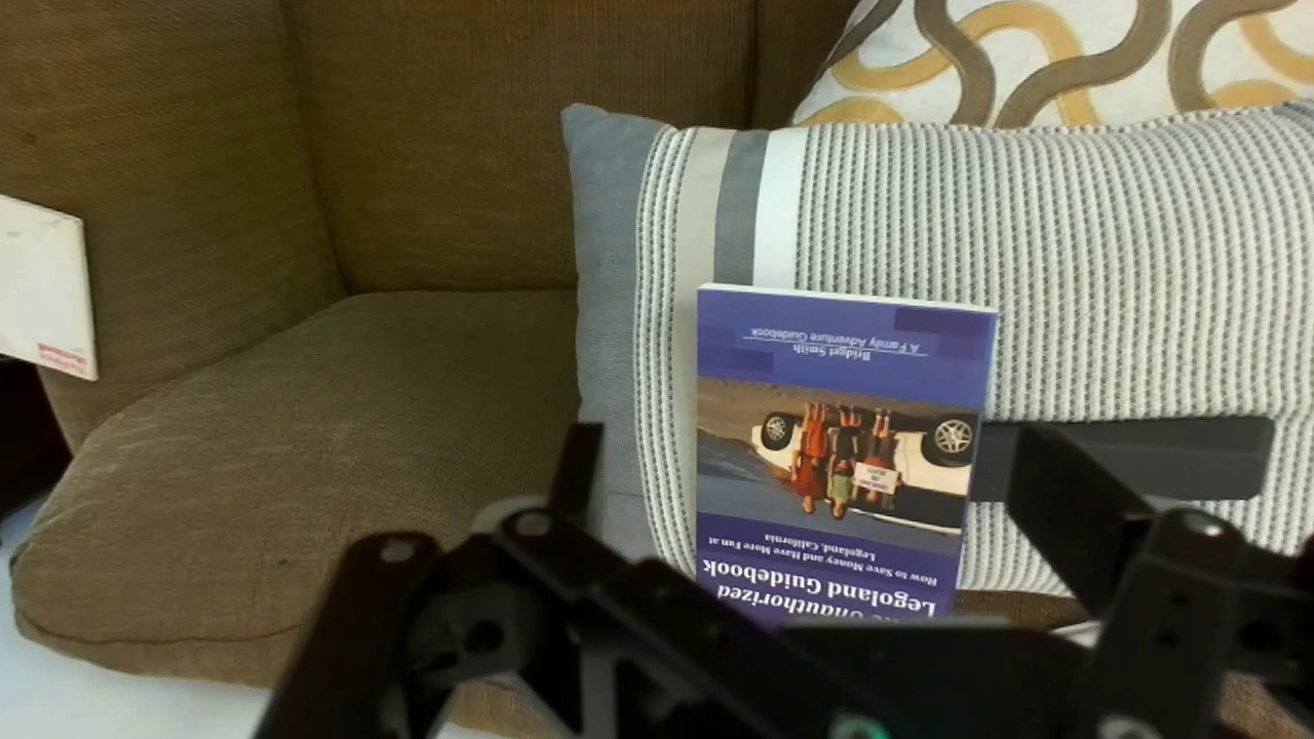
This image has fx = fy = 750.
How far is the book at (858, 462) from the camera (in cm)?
42.0
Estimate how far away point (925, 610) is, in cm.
44.4
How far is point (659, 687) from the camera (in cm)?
8.5
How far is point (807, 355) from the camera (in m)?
0.412
